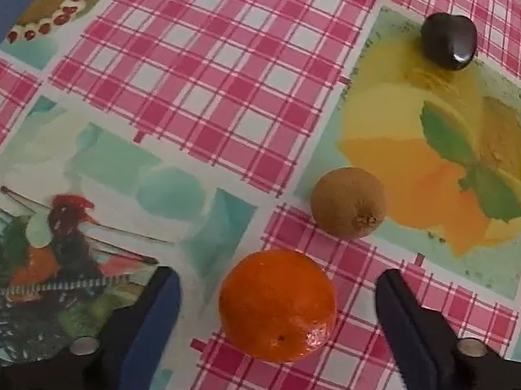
A grasp on the small brown fruit at (x=346, y=197) requires a jaw opening of about 2.6 cm.
From the lens, the orange at (x=275, y=301) is about 10.6 cm away.
